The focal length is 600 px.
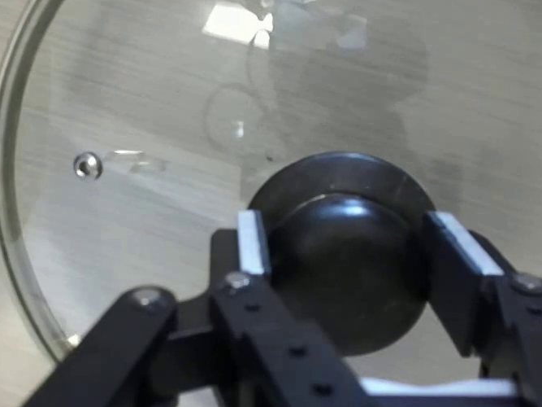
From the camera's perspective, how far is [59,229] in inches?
10.80

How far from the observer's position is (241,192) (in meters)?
0.254

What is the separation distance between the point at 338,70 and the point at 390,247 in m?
0.091

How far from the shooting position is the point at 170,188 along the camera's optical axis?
0.843ft

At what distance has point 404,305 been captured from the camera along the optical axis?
16.4 centimetres

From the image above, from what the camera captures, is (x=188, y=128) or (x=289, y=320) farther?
(x=188, y=128)

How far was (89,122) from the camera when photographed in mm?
247

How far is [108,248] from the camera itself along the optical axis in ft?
0.904

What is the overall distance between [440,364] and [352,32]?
15.7 cm

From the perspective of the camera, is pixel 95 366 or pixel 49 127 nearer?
pixel 95 366

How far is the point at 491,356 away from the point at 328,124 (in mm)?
129

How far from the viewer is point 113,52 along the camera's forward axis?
9.13 inches

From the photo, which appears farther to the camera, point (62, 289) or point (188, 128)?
point (62, 289)

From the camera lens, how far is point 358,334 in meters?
0.166

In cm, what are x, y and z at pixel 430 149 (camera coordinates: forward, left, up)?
(23.5, -6.1, 2.1)

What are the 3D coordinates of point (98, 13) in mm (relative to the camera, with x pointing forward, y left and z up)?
(225, 67, 74)

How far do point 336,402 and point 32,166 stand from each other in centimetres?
21.3
